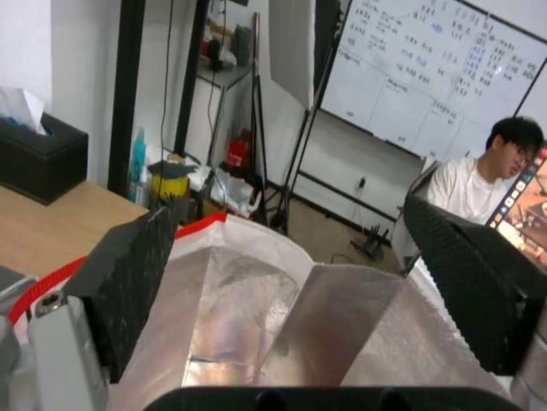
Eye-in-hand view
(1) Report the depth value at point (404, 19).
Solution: 228.0 cm
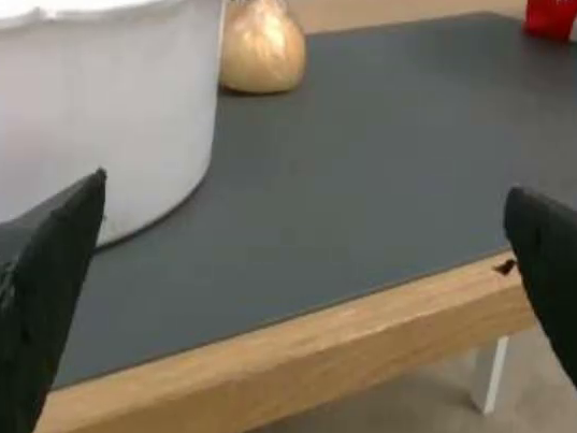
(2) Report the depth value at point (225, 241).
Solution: 27.1 cm
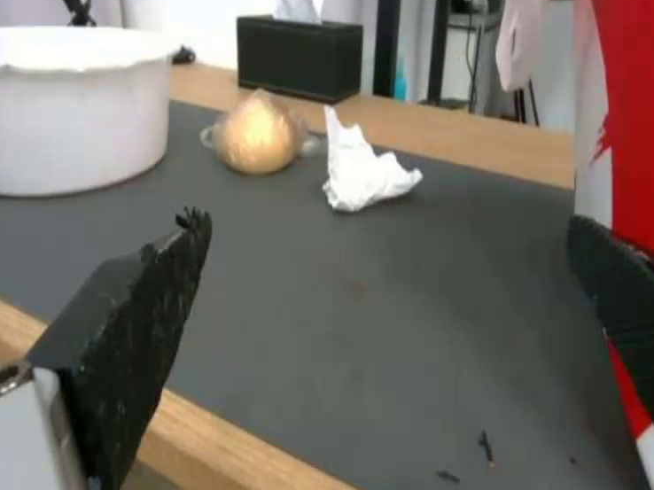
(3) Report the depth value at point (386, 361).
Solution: 26.4 cm
